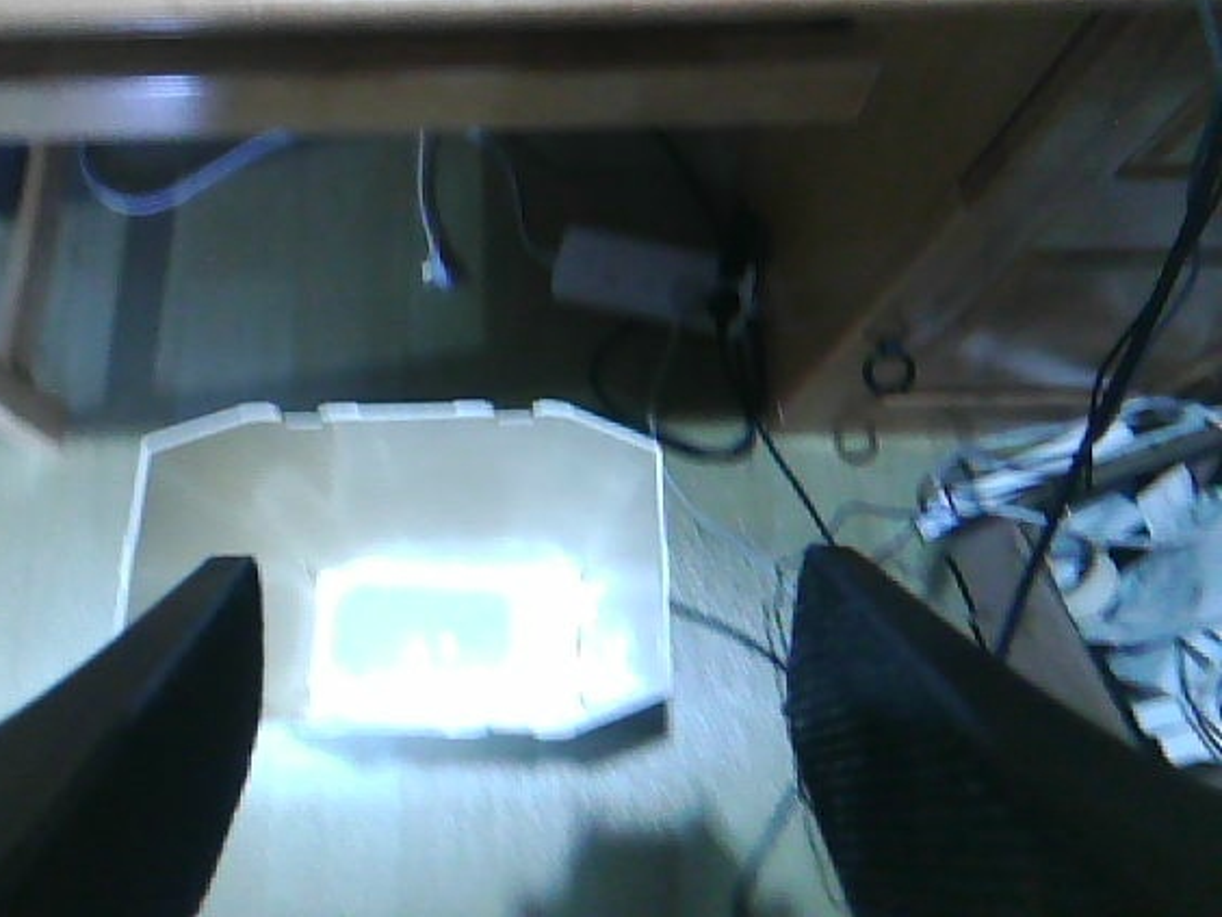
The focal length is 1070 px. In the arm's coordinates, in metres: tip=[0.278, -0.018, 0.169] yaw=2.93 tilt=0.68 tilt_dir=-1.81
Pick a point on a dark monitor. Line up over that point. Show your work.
Dark monitor: at (965, 796)
Where the gripper would land: (494, 695)
Gap right in the picture ≈ 0.029 m
Gap up in the picture ≈ -0.013 m
Picture right, in the arm's axes = (cos(yaw), sin(yaw)) = (cos(2.93), sin(2.93)) = (-0.978, 0.210)
Picture up, in the arm's axes = (-sin(yaw), cos(yaw)) = (-0.210, -0.978)
Move = gap right · picture right + gap up · picture up = 0.029 · (-0.978, 0.210) + (-0.013) · (-0.210, -0.978) = (-0.026, 0.019) m
Goal = tip + move = (0.278, -0.018) + (-0.026, 0.019) = (0.252, 0.001) m
Length of the move = √((-0.026)² + 0.019²) = 0.032 m
Already lined up (within 0.02 m)? 0.032 ≥ 0.02, so no
